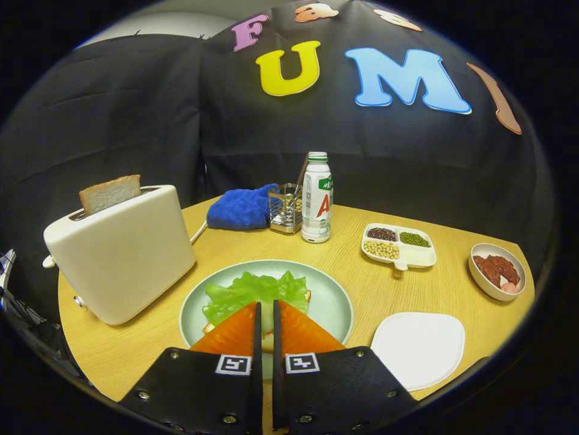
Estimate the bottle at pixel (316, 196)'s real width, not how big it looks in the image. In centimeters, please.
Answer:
about 6.4 centimeters
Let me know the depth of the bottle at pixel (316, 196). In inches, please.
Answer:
about 14.8 inches
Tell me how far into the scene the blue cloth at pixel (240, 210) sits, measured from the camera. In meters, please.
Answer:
about 0.510 meters
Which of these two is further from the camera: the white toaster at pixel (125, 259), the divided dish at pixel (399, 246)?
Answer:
the divided dish
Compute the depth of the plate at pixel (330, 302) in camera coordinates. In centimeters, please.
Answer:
about 24.1 centimeters
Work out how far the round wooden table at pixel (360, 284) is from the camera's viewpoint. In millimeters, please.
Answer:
about 285 millimeters
